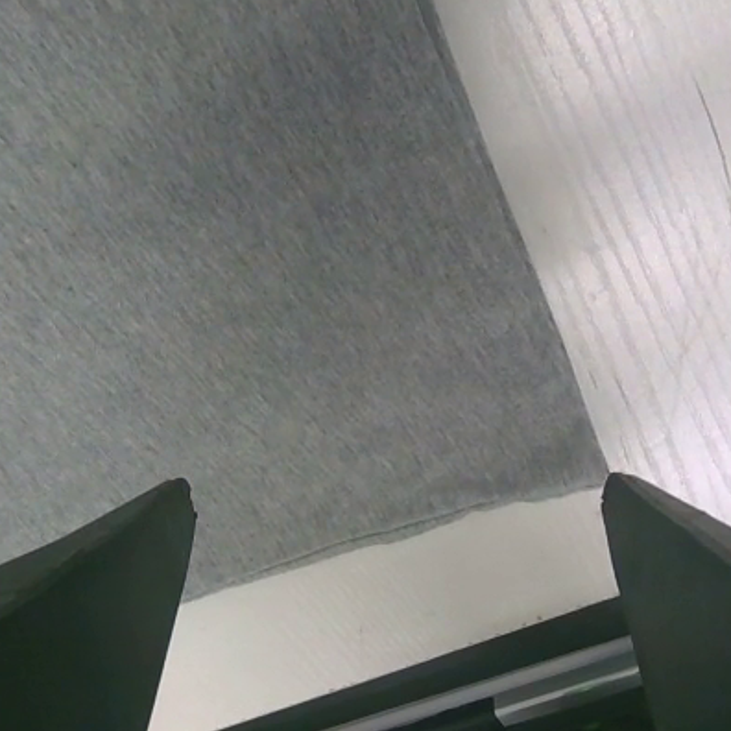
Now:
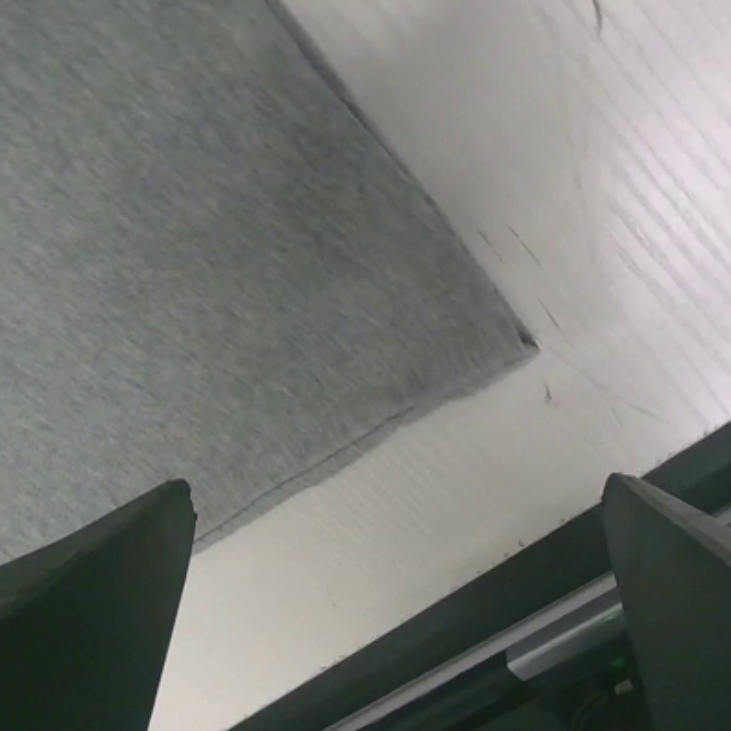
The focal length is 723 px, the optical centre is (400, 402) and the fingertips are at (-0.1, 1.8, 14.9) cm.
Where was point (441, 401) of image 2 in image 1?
[519, 500]
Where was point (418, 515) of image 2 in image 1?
[464, 582]
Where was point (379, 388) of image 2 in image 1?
[471, 480]
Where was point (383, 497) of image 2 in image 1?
[439, 562]
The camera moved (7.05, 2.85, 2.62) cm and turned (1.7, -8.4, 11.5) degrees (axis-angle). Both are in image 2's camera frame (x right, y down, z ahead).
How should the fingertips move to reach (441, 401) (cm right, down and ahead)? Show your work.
Match in image 1: (519, 500)
Lens distortion: small
Corrected for the turn = (519, 500) rotated by (-1.7, 8.4, -11.5) degrees = (652, 488)
Shift in x = 652 - 441 = 211 px
Pixels from centre = 652 - 400 = 252 px
Depth = (focal length * move right - pixels from centre * move ahead) / shift = (723 * 7.05 - 252 * 2.62) / 211 = (5097.15 - 660.24) / 211 = 4436.91 / 211 = 21.0 cm
Right of the camera = (x - centre x) * depth / focal length = (441 - 400) * 21.0 / 723 = 1.2 cm
Down from the camera = (y - centre y) * depth / focal length = (401 - 402) * 21.0 / 723 = 0.0 cm
Offset = (right, down, depth) - fingertips = (1.2, 0.0, 21.0) - (-0.1, 1.8, 14.9) = (1.3, -1.8, 6.1) cm
Between the fingers? no
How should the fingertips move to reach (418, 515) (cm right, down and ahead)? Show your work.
Match in image 1: (464, 582)
Lens distortion: small
Corrected for the turn = (464, 582) rotated by (-1.7, 8.4, -11.5) degrees = (612, 582)
Shift in x = 612 - 418 = 194 px
Pixels from centre = 612 - 400 = 212 px
Depth = (focal length * move right - pixels from centre * move ahead) / shift = (723 * 7.05 - 212 * 2.62) / 194 = (5097.15 - 555.44) / 194 = 4541.71 / 194 = 23.4 cm
Right of the camera = (x - centre x) * depth / focal length = (418 - 400) * 23.4 / 723 = 0.6 cm
Down from the camera = (y - centre y) * depth / focal length = (515 - 402) * 23.4 / 723 = 3.7 cm
Offset = (right, down, depth) - fingertips = (0.6, 3.7, 23.4) - (-0.1, 1.8, 14.9) = (0.7, 1.9, 8.5) cm
Between the fingers? no
